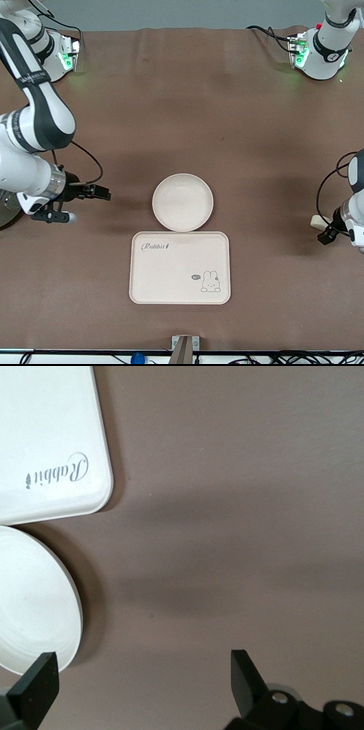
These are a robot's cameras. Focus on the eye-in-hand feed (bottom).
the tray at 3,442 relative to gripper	6.4 in left; 6.2 in up; 6.9 in forward
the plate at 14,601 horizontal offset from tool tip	7.3 in left
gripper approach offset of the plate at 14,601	8.6 in
